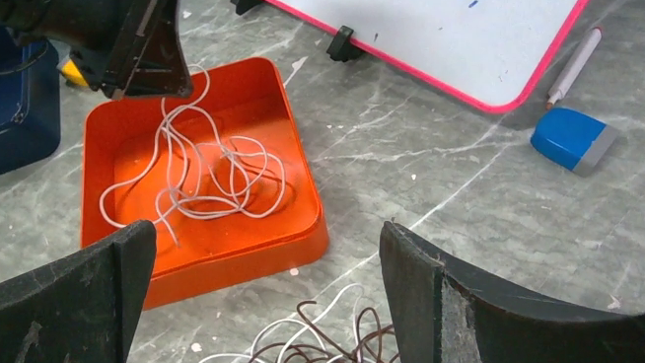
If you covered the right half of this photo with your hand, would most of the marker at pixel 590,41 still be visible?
no
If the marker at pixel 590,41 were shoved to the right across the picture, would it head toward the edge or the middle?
the edge
